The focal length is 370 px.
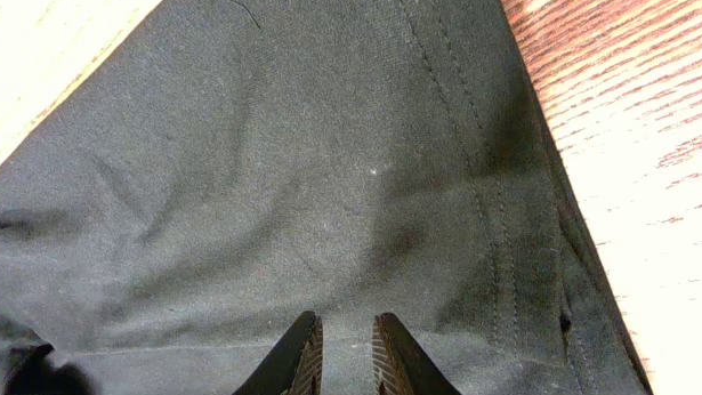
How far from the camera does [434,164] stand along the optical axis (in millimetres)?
119

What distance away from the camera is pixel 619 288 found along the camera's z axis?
0.123 meters

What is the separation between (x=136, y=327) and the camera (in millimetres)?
233

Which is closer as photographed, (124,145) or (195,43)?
(195,43)

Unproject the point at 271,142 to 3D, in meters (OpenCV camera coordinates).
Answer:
(-0.030, -0.020, 0.137)

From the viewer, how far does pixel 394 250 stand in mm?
142

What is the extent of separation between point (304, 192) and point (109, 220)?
0.119m

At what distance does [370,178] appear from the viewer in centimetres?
13.0

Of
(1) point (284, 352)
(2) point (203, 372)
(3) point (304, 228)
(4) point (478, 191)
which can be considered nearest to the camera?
(1) point (284, 352)

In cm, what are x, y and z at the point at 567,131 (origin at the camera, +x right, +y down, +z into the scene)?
(6.1, -1.8, 10.4)

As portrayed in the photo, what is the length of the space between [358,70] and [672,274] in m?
0.116

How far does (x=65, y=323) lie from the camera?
26.6 centimetres

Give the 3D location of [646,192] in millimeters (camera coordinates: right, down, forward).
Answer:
(84, -1, 106)

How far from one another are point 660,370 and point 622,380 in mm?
13

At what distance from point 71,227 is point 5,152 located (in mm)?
50

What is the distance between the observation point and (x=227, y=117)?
0.448 feet

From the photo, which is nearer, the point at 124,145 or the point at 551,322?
the point at 551,322

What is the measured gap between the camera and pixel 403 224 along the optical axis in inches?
5.30

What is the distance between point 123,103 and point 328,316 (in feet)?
0.413

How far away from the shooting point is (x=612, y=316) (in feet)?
0.424

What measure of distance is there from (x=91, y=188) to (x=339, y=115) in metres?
0.143

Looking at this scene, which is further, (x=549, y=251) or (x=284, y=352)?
(x=549, y=251)

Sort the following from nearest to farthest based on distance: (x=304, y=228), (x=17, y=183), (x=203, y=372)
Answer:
(x=304, y=228)
(x=17, y=183)
(x=203, y=372)
